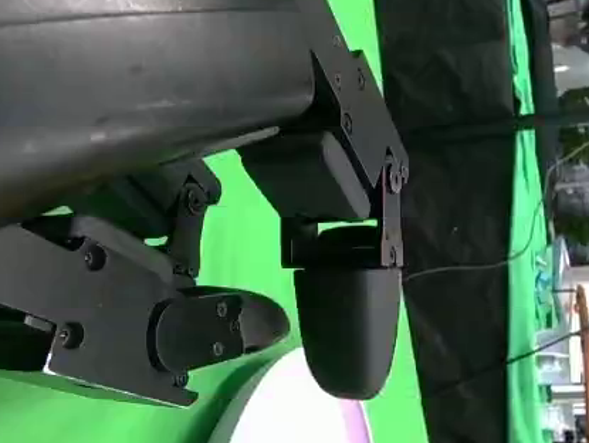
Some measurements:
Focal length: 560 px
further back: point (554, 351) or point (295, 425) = point (554, 351)
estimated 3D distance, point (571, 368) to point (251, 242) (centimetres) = 86.3
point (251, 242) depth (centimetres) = 30.0
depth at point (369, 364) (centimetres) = 15.5
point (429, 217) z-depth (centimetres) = 96.1
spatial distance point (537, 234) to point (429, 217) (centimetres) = 23.2
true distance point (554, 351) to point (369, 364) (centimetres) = 93.6
